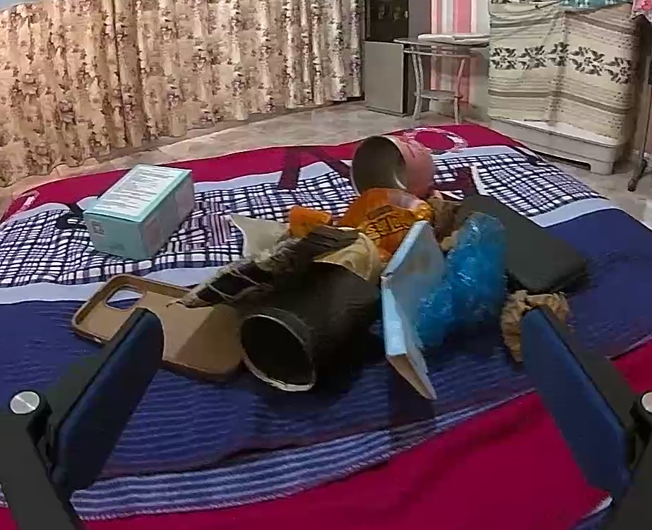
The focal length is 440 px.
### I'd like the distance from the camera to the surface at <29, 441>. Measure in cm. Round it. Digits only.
6

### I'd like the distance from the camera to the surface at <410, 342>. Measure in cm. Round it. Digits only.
24

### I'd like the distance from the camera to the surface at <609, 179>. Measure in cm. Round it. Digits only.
175

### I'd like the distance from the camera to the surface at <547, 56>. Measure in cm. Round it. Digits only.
173

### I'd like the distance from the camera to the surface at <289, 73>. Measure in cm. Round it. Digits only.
271

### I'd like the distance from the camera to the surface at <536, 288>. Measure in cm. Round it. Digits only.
31

